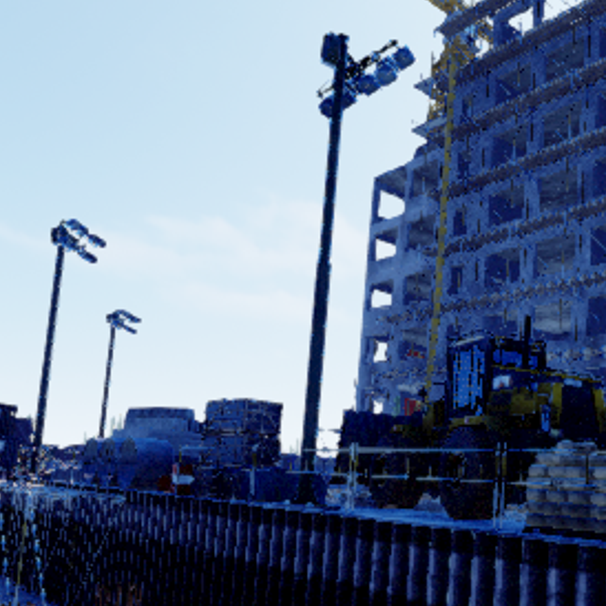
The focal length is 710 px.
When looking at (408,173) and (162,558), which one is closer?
(162,558)

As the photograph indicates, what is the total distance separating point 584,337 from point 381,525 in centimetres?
2846

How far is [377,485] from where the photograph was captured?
1786 cm

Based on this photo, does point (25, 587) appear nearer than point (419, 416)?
No

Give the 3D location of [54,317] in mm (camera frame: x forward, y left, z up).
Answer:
(35236, 10724, -1009)

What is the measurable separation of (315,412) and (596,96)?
3257cm

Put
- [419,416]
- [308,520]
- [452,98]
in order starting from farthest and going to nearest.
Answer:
[452,98]
[419,416]
[308,520]

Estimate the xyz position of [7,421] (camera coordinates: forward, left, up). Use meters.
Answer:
(62.16, 22.86, -10.08)

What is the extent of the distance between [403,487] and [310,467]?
2560 millimetres

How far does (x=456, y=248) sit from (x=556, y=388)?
112 feet

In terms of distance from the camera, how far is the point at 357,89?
1975cm

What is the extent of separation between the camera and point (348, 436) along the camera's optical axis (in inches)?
803

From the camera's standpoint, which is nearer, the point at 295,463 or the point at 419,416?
the point at 419,416

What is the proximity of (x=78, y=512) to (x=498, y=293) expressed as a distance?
91.1 feet

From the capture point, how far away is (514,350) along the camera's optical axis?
15370 millimetres

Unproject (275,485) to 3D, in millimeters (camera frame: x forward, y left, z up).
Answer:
(19035, 672, -4954)

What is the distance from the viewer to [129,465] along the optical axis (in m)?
24.9

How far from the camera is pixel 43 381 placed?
34505 mm

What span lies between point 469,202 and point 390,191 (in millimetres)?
11567

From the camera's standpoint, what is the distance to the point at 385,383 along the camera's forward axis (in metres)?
50.7

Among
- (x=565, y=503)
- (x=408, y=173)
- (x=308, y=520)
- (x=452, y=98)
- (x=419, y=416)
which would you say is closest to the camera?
(x=565, y=503)

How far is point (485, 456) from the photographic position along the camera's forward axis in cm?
1324

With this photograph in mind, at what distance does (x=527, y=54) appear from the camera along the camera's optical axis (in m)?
45.7
